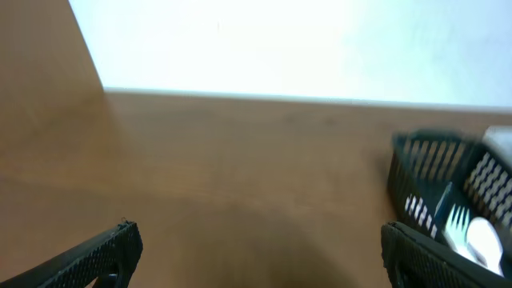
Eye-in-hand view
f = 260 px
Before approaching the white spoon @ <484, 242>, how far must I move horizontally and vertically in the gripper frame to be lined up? Right: 26.6cm, down: 16.4cm.
